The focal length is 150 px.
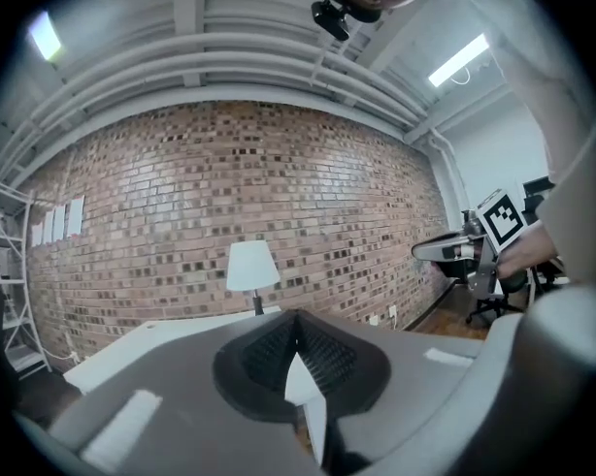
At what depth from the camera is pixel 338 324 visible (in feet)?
0.270

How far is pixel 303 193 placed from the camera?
991 millimetres

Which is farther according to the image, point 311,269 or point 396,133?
point 396,133

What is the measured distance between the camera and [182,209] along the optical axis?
0.719 m

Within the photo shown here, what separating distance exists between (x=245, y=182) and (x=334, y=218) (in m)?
0.662

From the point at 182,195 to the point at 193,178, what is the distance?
0.124m

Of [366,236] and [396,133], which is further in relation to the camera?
[396,133]

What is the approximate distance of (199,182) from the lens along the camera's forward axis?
2.526 ft

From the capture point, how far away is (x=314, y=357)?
78 millimetres

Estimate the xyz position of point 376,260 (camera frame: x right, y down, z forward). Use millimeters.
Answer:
(652, 186, 1136)

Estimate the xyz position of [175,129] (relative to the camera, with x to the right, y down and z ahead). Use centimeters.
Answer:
(-90.6, -81.2, 73.3)

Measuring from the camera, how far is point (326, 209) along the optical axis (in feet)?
3.398

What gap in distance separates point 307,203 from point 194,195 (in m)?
0.726

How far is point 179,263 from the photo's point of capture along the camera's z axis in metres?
0.680

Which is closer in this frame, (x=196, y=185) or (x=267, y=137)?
(x=196, y=185)

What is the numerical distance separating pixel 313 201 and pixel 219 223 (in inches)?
24.68

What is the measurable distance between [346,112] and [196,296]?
86.42 inches

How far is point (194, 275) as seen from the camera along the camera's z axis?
702 millimetres

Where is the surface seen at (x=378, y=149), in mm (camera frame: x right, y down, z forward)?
(919, -1009, 1411)

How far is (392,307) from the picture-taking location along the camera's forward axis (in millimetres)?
1138

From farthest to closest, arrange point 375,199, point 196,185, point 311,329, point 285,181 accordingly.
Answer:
point 375,199 > point 285,181 > point 196,185 > point 311,329

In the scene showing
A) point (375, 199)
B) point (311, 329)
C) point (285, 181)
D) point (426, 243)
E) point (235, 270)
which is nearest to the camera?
point (311, 329)

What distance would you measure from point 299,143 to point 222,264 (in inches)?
40.94
